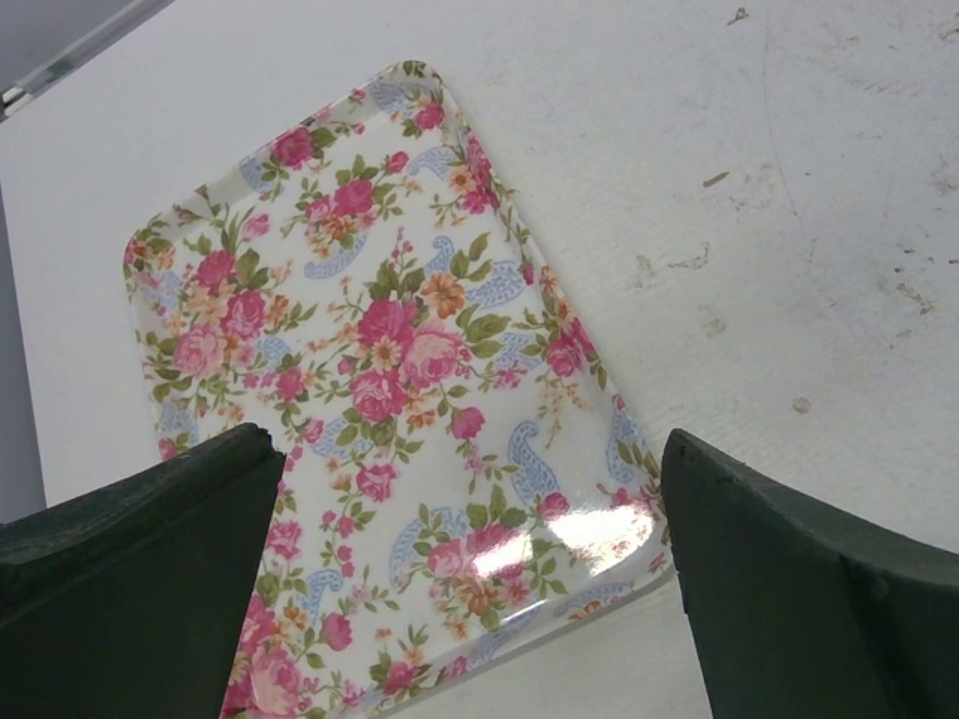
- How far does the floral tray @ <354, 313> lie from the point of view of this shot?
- The distance from the camera to the floral tray is 33 cm.
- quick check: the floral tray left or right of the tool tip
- Aligning the TCP with the floral tray requires a shift to the left.
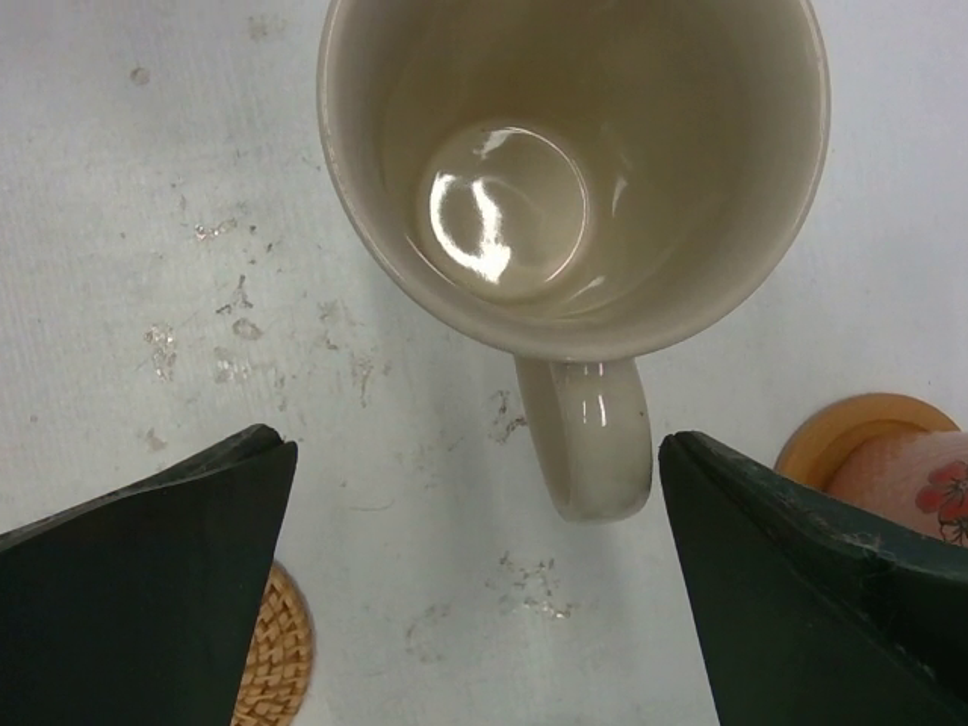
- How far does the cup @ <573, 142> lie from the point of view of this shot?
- The distance from the camera to the cup @ <573, 142> is 19 cm.
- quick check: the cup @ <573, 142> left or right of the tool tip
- Aligning the TCP with the cup @ <573, 142> requires a shift to the right.
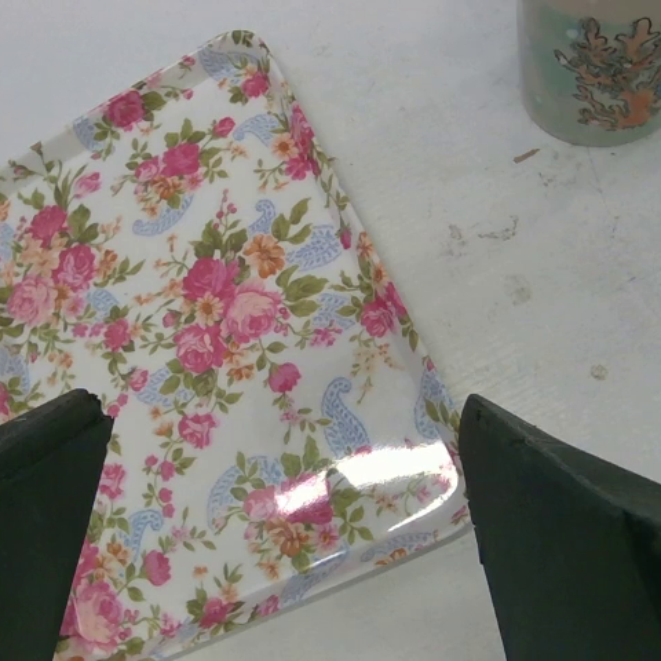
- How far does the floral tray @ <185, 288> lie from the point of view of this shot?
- The distance from the camera to the floral tray is 32 cm.
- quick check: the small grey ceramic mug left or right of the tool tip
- Aligning the TCP with the small grey ceramic mug requires a shift to the right.
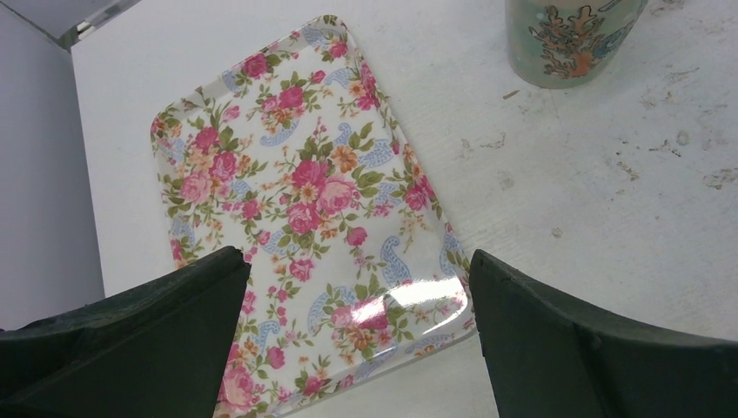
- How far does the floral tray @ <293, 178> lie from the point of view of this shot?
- The distance from the camera to the floral tray is 31 cm.
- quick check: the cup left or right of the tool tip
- Aligning the TCP with the cup requires a shift to the right.
